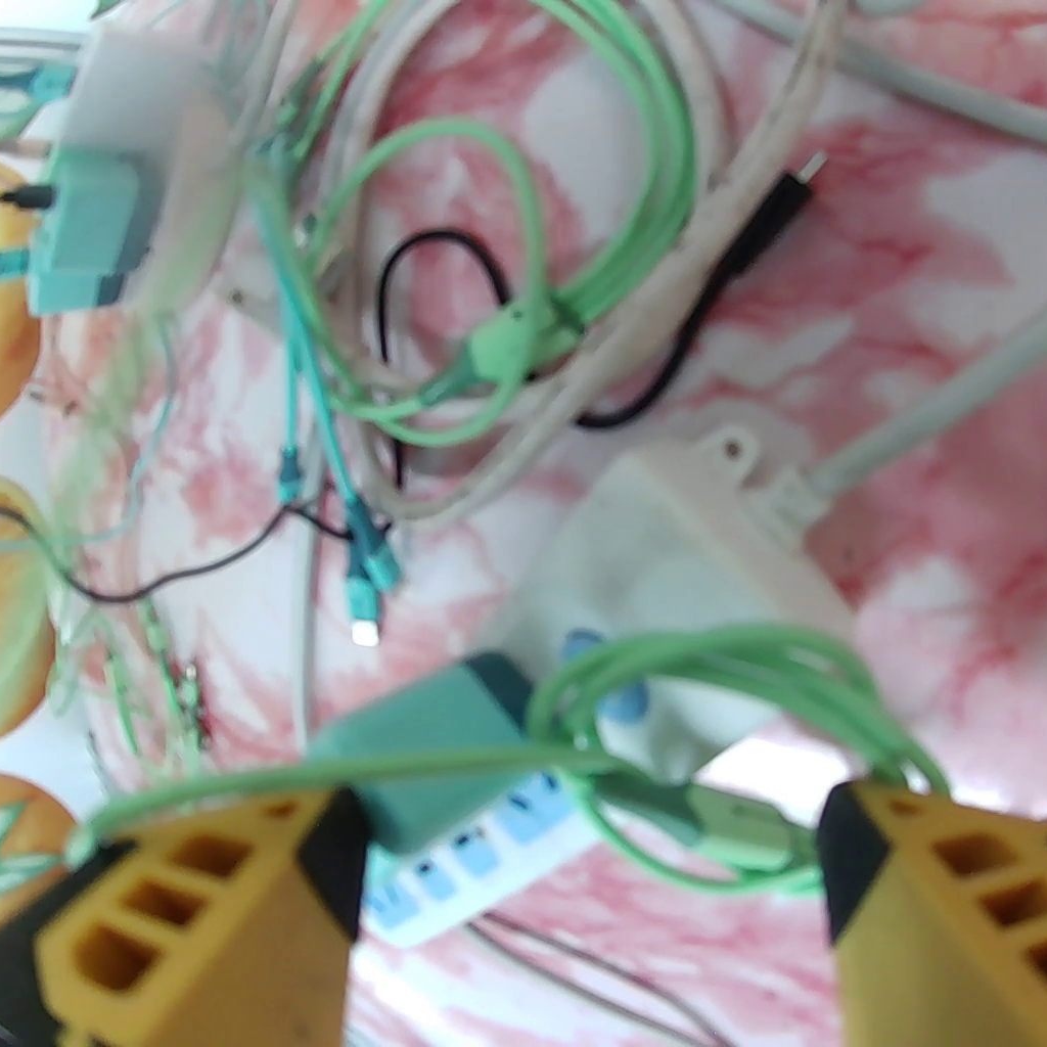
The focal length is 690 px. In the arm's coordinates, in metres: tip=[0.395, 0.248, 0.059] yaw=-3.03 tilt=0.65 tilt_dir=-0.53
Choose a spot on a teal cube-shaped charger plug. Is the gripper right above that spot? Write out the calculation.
Teal cube-shaped charger plug: pixel (472, 703)
Spot straight below the gripper: (642, 802)
Error right in the image ≈ -0.032 m
Error up in the image ≈ 0.010 m
Image right, in the arm's axes = (cos(yaw), sin(yaw)) = (cos(-3.03), sin(-3.03)) = (-0.994, -0.111)
Image up, in the arm's axes = (-sin(yaw), cos(yaw)) = (0.111, -0.994)
Move = error right × image right + error up × image up = -0.032 × (-0.994, -0.111) + 0.010 × (0.111, -0.994) = (0.033, -0.006) m
New position = tip + move = (0.395, 0.248) + (0.033, -0.006) = (0.428, 0.242) m
Length of the move = √(0.033² + (-0.006)²) = 0.034 m
Lined up (within 0.02 m)? 0.034 ≥ 0.02, so no
